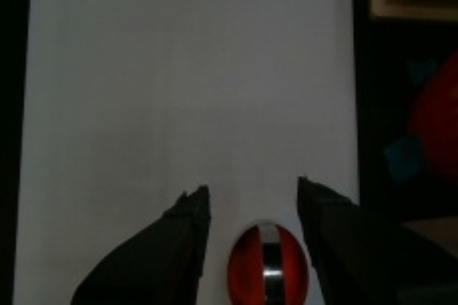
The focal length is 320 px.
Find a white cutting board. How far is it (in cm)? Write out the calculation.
Position in the image: (173, 49)
Edge pixels: (24, 124), (353, 130)
Apparent span = √((353 − 24)² + (130 − 124)²) = 329 px
Physical span ≈ 26.7 cm
Depth = focal length × physical span ÷ apparent span = 320 × 26.7 ÷ 329 = 26.0 cm
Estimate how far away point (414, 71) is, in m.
0.259
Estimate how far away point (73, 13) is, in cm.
25.9
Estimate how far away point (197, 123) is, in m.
0.253
